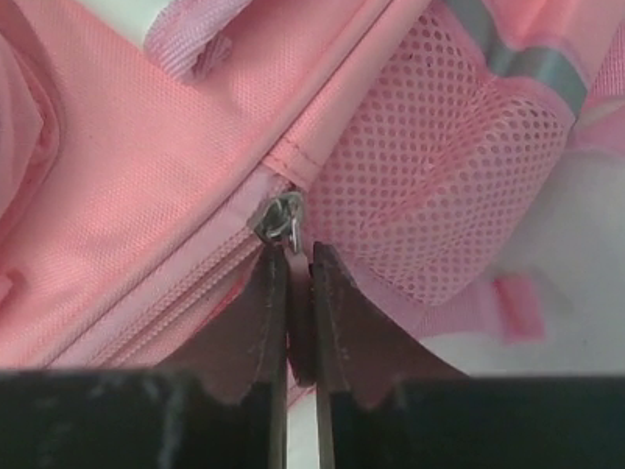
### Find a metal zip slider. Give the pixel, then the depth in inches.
[284, 220], 6.1 inches

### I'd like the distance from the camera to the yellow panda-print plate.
I don't see a yellow panda-print plate.

